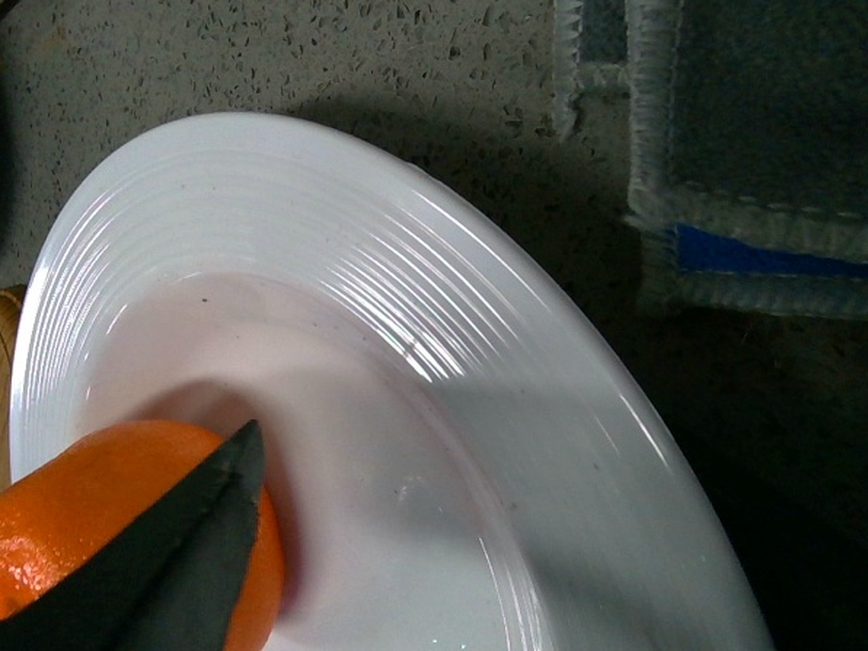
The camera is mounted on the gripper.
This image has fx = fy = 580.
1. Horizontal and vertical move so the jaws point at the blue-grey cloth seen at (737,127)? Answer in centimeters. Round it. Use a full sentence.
Aligning the claw with the blue-grey cloth seen at (737,127) in the end effector's frame takes 4 cm to the right and 5 cm up.
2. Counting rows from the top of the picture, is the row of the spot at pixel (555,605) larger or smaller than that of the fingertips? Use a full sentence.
The row number is larger for the spot at pixel (555,605).
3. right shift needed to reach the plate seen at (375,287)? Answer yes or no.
No
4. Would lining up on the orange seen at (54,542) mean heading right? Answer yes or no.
No
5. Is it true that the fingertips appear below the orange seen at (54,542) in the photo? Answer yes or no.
No.
